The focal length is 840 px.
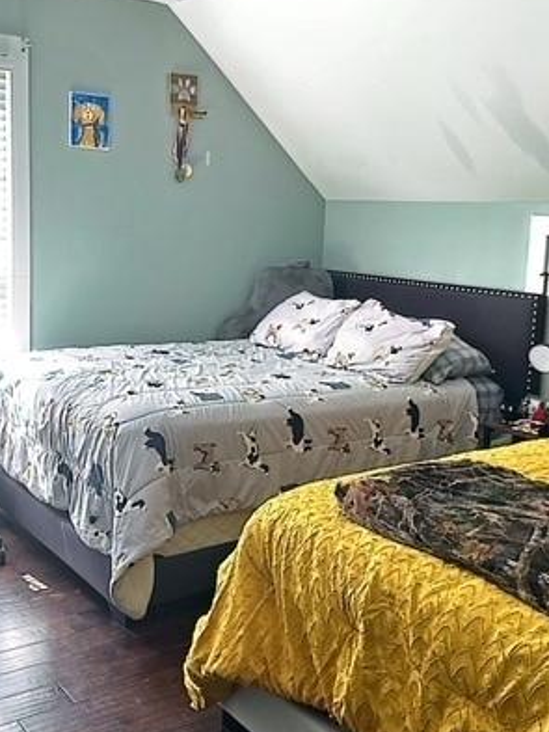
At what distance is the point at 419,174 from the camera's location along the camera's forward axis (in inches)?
167

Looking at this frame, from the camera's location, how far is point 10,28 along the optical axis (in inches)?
150

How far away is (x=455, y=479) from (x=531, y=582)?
1.98 ft

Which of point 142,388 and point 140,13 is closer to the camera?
point 142,388

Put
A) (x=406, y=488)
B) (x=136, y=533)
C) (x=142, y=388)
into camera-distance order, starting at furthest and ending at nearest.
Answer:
1. (x=142, y=388)
2. (x=136, y=533)
3. (x=406, y=488)

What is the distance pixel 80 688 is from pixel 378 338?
2.09 meters

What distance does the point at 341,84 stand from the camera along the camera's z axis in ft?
13.4

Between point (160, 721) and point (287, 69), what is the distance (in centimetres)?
315

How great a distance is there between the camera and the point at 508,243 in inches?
157

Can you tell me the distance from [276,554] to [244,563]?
11 cm

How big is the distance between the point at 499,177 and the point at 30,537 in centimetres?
264

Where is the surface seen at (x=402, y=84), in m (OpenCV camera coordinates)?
(0.59, -1.29, 3.82)

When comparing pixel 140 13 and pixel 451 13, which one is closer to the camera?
pixel 451 13

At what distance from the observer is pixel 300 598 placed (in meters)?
1.94

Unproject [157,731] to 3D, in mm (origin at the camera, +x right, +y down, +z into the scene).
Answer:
(-309, 956, 2245)

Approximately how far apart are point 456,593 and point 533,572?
5.9 inches

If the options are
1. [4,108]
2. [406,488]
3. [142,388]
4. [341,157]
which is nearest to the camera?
[406,488]

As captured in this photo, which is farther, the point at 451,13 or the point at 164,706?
the point at 451,13

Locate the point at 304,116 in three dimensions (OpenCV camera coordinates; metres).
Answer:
(0.16, -1.34, 4.47)

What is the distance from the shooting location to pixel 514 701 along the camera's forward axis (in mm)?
1492

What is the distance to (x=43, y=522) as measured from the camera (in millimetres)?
3297

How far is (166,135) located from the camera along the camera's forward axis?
4395mm

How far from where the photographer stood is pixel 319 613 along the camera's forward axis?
188 centimetres
